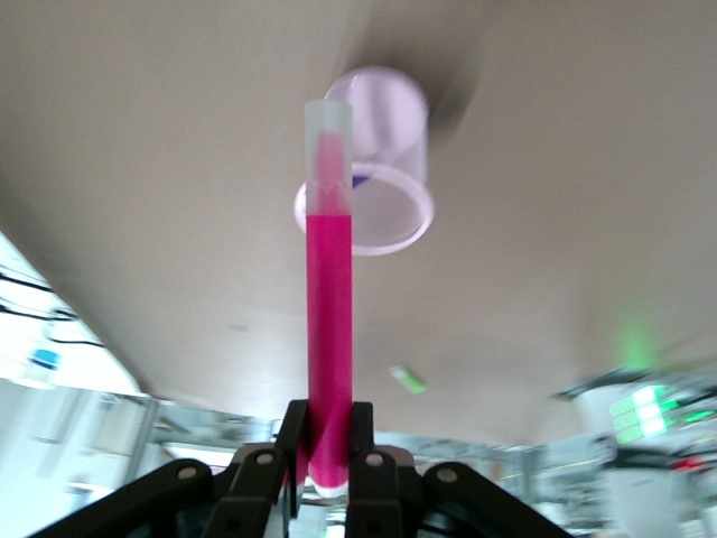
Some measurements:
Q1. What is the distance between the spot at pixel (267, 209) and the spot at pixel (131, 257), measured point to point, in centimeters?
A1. roughly 23.3 cm

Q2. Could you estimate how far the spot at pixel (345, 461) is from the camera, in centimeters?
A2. I'd say 14.4 cm.

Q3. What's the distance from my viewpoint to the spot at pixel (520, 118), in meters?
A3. I'd estimate 0.325 m.

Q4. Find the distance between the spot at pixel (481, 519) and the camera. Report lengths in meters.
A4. 0.094 m from the camera.

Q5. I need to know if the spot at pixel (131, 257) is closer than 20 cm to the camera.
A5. no

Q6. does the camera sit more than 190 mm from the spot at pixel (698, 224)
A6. yes

